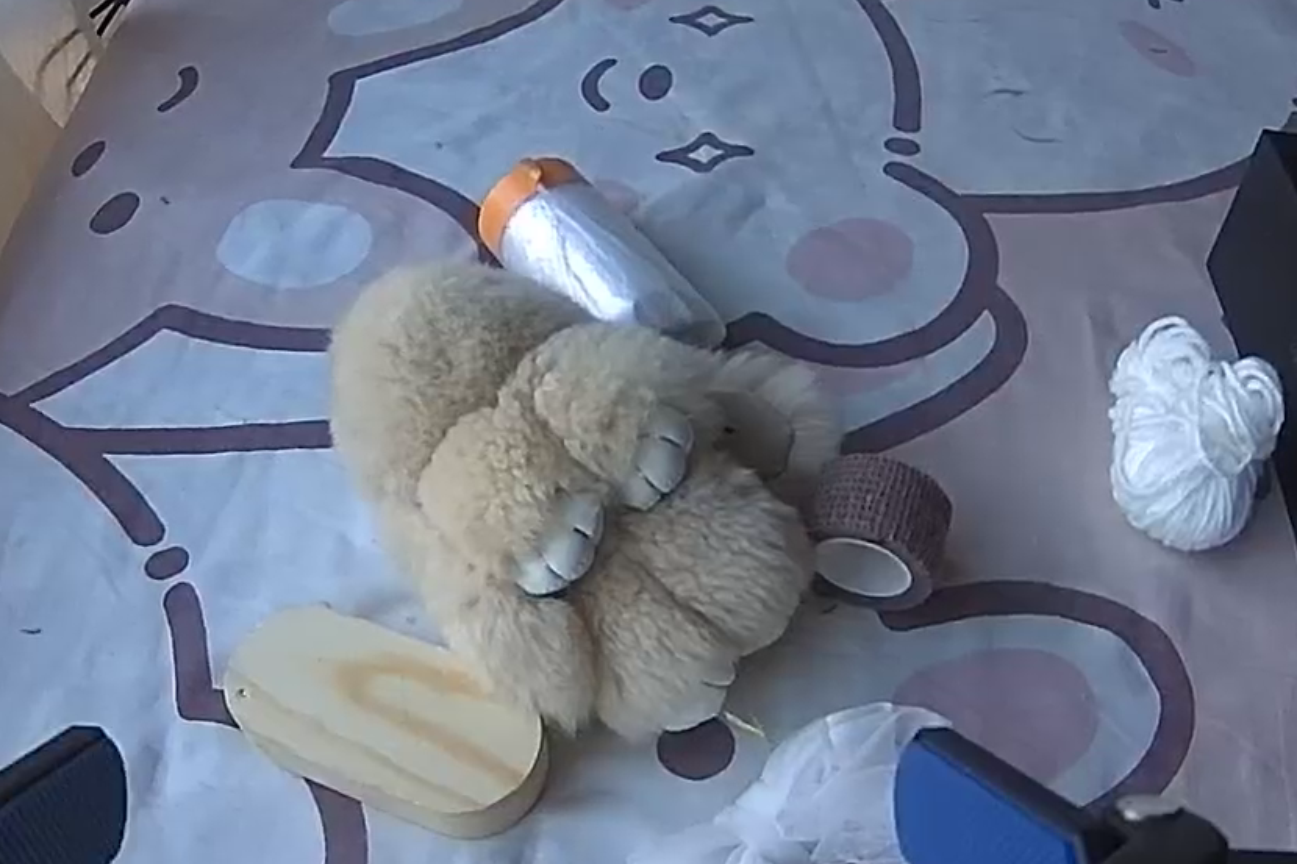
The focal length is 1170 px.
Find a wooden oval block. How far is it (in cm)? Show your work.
Pixel: (352, 705)
Endpoints: (356, 797), (418, 642)
Apparent span = √((418 − 356)² + (797 − 642)²) = 167 px
Actual span ≈ 4.5 cm
Distance = focal length × actual span ÷ apparent span = 1170 × 4.5 ÷ 167 = 31.5 cm
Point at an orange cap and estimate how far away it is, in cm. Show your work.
Pixel: (525, 175)
Endpoints: (480, 234), (561, 160)
Apparent span = √((561 − 480)² + (234 − 160)²) = 110 px
Actual span ≈ 3.8 cm
Distance = focal length × actual span ÷ apparent span = 1170 × 3.8 ÷ 110 = 40.4 cm
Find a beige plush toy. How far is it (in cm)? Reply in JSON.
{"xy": [586, 494], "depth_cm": 29.2}
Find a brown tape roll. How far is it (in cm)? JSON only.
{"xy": [882, 522], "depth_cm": 30.0}
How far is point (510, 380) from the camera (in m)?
0.307
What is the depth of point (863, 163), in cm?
43.9
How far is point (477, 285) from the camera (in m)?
0.321
